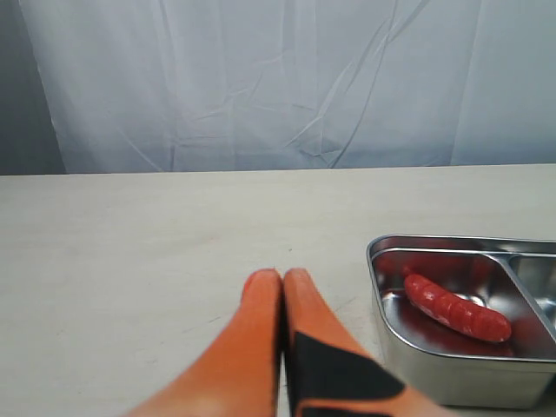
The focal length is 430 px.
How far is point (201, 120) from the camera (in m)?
0.736
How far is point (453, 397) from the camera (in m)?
0.317
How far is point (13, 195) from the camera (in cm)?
61.8
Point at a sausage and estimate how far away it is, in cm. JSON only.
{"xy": [473, 321], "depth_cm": 37.4}
